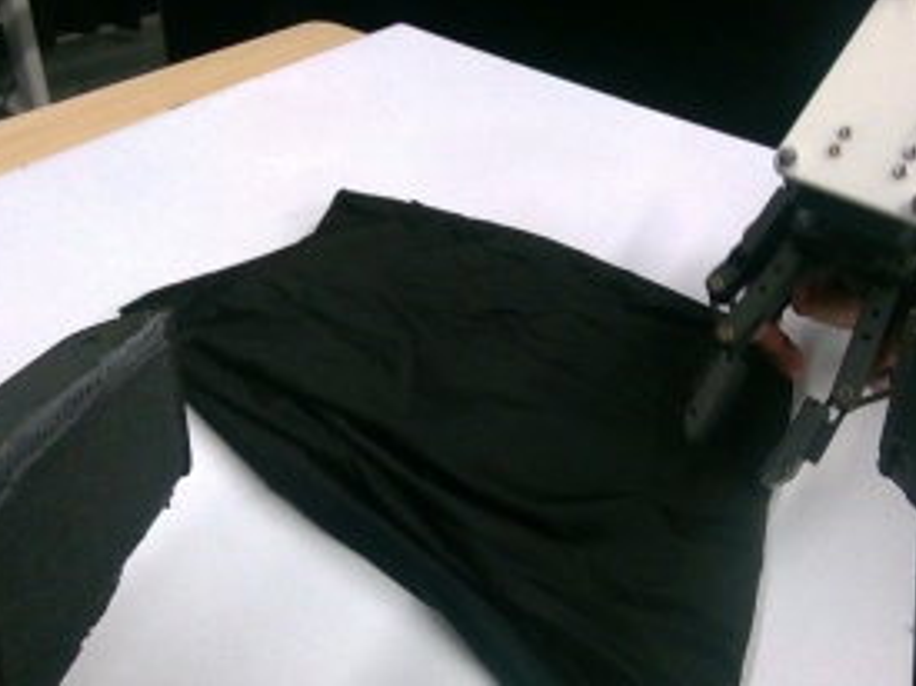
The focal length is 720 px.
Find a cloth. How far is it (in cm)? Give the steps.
Pixel: (464, 371)
Endpoints: (302, 241), (751, 618)
Size in pixels = √((751 - 302)² + (618 - 241)²) = 586 px
Physical size ≈ 26.7 cm
Depth = focal length × physical size / size in pixels = 720 × 26.7 / 586 = 32.8 cm
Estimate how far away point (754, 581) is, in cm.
26.2
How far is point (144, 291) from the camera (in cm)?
35.3
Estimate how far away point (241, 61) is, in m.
0.633
